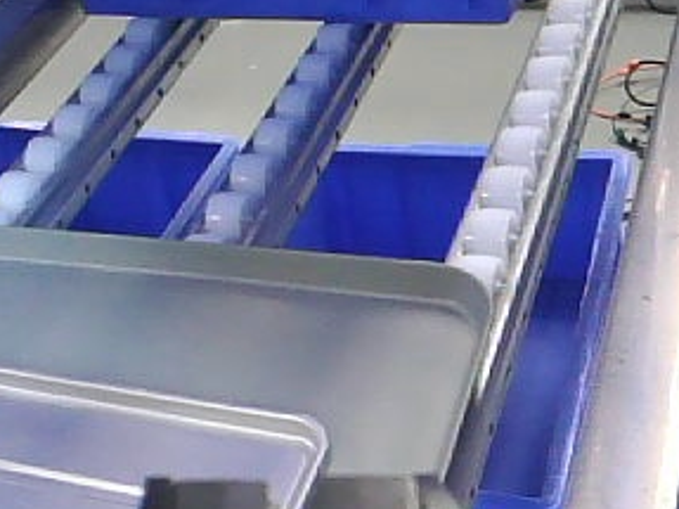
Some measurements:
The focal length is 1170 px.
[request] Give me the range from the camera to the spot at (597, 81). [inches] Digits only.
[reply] 28.9
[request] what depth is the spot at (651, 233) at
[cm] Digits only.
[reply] 52.8
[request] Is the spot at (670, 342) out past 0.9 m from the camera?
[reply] no
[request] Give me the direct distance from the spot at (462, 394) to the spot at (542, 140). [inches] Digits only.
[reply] 7.9
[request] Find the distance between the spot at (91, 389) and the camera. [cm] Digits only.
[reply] 53.5
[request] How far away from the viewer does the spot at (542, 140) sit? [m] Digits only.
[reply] 0.648
